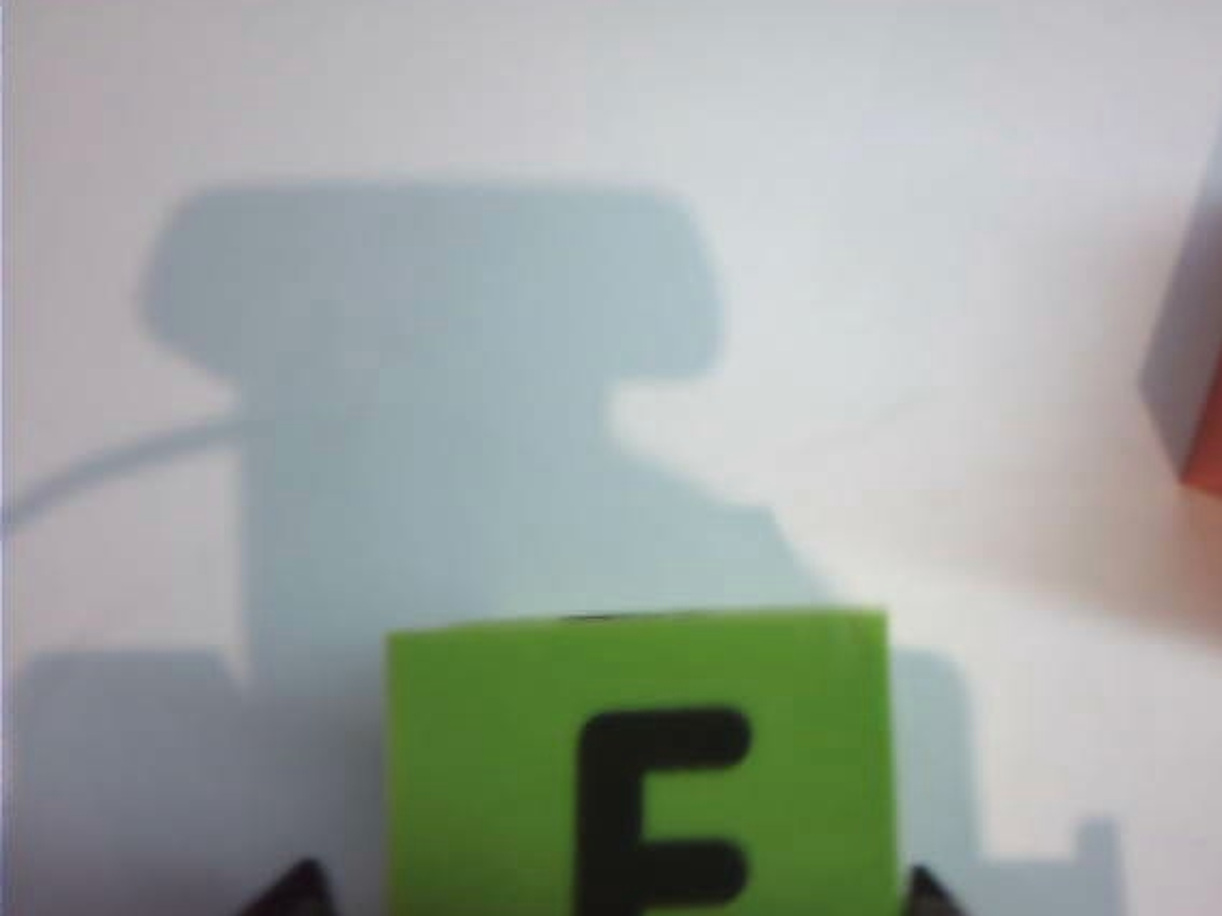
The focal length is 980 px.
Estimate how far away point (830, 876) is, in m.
0.09
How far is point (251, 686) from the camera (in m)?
0.14
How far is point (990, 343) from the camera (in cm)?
15.0
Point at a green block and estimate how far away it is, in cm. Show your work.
Location: (501, 867)
Edges: (391, 816), (893, 816)
Apparent span = 893 - 391 = 502 px
True span ≈ 4.8 cm
Depth = focal length * true span / apparent span = 980 * 4.8 / 502 = 9.4 cm
